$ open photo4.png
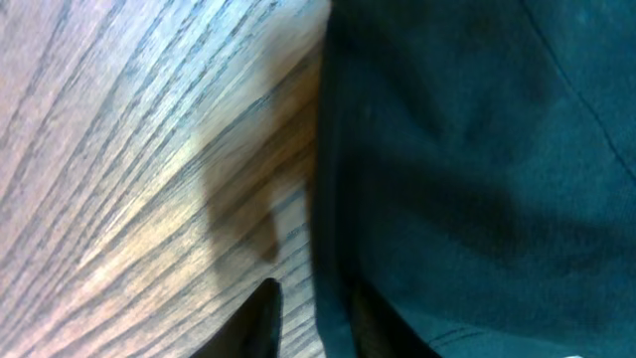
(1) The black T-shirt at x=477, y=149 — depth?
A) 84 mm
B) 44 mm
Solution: A
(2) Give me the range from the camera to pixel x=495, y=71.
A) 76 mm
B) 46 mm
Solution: A
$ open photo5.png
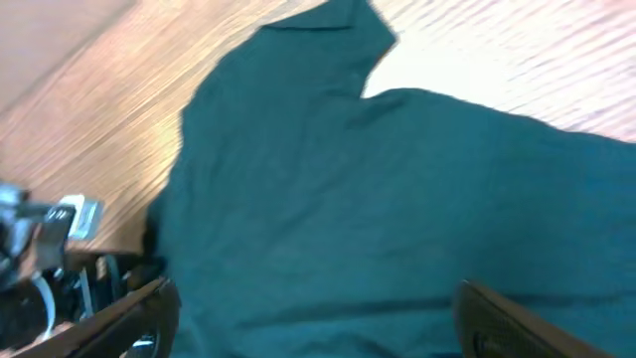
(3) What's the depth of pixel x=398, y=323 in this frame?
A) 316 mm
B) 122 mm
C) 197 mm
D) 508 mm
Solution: A
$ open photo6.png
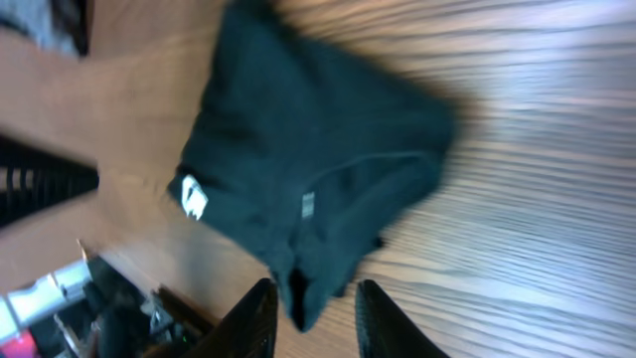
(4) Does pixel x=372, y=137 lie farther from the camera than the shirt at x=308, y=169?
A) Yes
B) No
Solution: B
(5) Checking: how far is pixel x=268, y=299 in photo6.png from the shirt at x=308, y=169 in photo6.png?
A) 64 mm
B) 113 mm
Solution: B
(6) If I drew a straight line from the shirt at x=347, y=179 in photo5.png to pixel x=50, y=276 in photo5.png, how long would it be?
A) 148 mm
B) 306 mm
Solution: B
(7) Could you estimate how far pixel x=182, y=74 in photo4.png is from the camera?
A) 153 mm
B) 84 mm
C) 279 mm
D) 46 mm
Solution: B
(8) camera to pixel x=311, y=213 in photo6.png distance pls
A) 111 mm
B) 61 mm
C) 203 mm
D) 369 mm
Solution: C
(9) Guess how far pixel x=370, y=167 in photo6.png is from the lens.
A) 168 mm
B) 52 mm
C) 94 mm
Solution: A
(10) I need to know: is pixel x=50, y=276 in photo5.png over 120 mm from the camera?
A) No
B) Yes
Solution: B
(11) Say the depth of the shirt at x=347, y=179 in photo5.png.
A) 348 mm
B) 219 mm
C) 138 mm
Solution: A
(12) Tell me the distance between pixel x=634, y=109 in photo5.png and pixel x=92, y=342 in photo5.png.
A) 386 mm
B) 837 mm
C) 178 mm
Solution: A
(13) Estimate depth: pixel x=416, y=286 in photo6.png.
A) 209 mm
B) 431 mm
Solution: A
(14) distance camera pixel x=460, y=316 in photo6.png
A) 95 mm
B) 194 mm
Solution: B
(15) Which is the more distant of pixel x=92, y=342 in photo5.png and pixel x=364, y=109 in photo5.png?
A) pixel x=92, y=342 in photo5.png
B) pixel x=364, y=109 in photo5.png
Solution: B
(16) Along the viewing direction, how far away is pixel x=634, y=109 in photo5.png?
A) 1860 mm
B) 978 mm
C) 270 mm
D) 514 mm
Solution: C
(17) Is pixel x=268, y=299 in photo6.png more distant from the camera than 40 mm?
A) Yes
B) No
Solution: A
